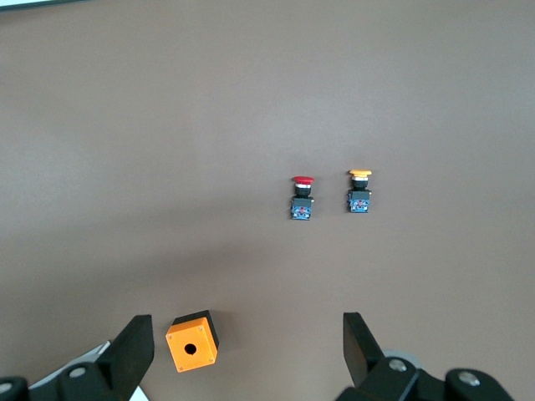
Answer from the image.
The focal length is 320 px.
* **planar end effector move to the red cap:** 3.0 in right, 2.0 in up
